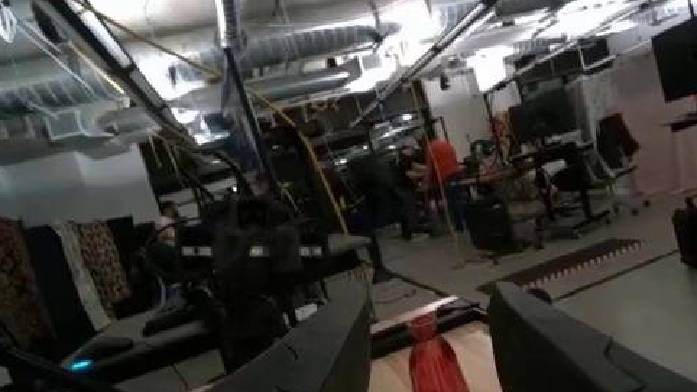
- Find the depth of pixel (87, 203). [meters] Tell me briefly.
- The camera is separated from pixel (87, 203) by 5.09 meters.
- Which lies at the greater depth: pixel (508, 298) or pixel (396, 184)? Answer in a sentence.
- Comparing how far pixel (508, 298) and pixel (396, 184) are from the camera, the farther is pixel (396, 184).
- Give me the range from the camera to pixel (495, 122). [meters] Tell me briefly.
- Pixel (495, 122) is at a depth of 5.53 meters.
- What's the distance to pixel (425, 107) from the camera position? [meters] Tell me briefly.
- From the lens, pixel (425, 107) is about 5.70 meters away.
- Depth reading at pixel (356, 211)? [meters] Tell me briefly.
- By my estimate, pixel (356, 211) is 5.74 meters from the camera.
- How far away does pixel (676, 84) sit from the point where this was shot? [meters] Tell me briefly.
- Pixel (676, 84) sits 2.60 meters from the camera.
